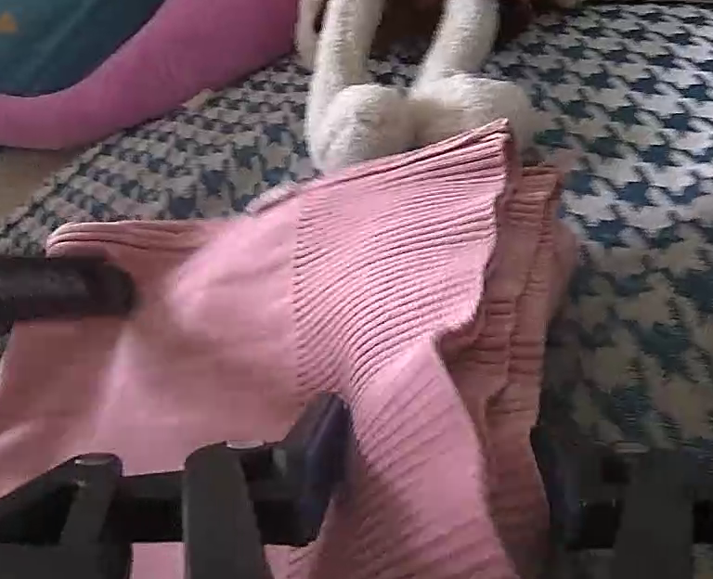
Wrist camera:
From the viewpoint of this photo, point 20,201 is 43 centimetres away.
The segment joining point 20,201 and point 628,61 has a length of 39 centimetres.
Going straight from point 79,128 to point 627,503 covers 46 centimetres.
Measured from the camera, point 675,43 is 29 centimetres away.
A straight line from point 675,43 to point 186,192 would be 25 centimetres long.
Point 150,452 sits 19 centimetres from the camera.
